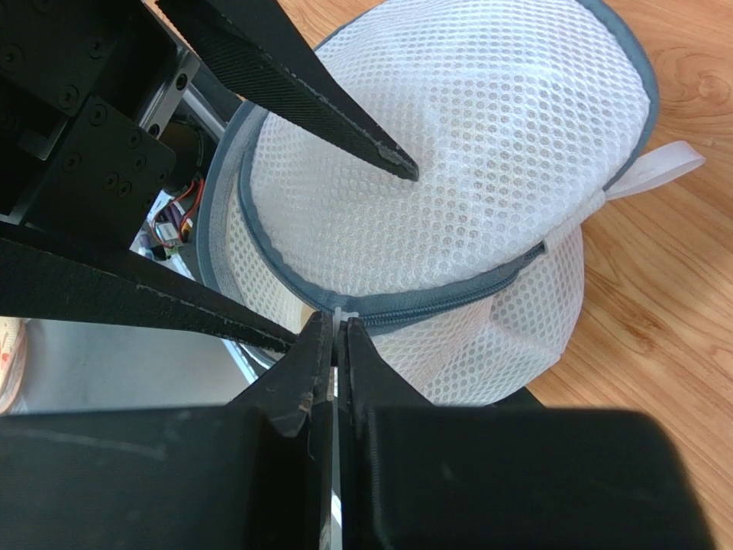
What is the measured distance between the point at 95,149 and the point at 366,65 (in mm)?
105

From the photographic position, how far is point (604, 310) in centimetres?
25.3

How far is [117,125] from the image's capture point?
135 millimetres

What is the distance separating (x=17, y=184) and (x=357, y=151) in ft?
0.313

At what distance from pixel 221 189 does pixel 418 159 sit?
86 mm

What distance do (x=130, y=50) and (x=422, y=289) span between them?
0.375 feet

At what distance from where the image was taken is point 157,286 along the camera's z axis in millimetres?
126

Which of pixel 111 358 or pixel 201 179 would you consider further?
pixel 111 358

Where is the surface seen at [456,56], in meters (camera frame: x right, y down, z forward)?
(0.031, -0.076, 0.173)

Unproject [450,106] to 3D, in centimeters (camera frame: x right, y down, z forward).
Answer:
(2.8, -5.6, 16.5)

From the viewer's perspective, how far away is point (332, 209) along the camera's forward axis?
17.4cm

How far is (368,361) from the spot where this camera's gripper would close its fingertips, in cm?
4.4

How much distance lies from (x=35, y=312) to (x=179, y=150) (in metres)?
0.339

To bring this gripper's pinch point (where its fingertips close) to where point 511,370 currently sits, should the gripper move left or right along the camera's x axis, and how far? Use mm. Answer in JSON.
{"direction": "right", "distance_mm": 67}

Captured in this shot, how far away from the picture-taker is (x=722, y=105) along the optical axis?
0.765 ft

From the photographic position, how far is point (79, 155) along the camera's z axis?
129mm

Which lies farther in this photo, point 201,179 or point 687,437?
point 201,179

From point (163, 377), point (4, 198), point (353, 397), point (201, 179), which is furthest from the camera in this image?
point (163, 377)

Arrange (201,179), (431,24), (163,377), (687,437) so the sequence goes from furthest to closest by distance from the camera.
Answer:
(163,377), (201,179), (687,437), (431,24)

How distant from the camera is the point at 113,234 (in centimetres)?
15.3

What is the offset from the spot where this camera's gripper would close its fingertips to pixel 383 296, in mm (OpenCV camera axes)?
(14, -10, 8)

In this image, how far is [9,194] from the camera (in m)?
0.122

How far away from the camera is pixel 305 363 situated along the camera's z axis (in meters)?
0.105

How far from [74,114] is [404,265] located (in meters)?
0.101

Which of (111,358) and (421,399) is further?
(111,358)

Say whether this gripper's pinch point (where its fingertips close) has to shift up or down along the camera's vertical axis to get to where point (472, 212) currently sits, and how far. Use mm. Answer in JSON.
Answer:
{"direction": "up", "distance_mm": 36}

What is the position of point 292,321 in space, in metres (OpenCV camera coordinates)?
(-0.026, 0.016, 0.171)
